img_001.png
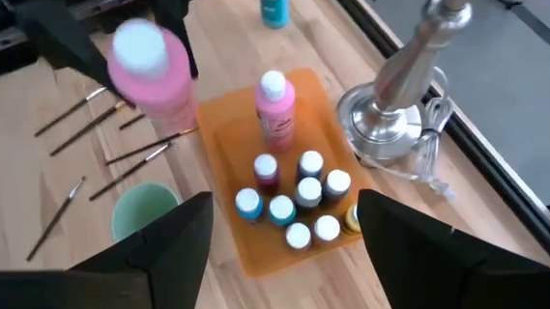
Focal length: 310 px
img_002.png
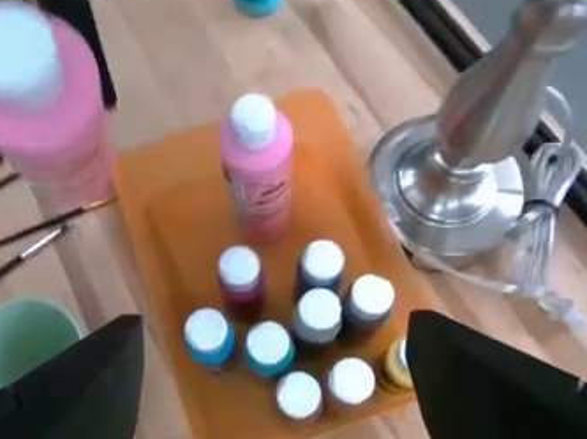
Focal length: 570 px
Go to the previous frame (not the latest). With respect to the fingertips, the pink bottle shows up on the left side of the frame.
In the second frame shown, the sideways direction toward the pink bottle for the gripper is left.
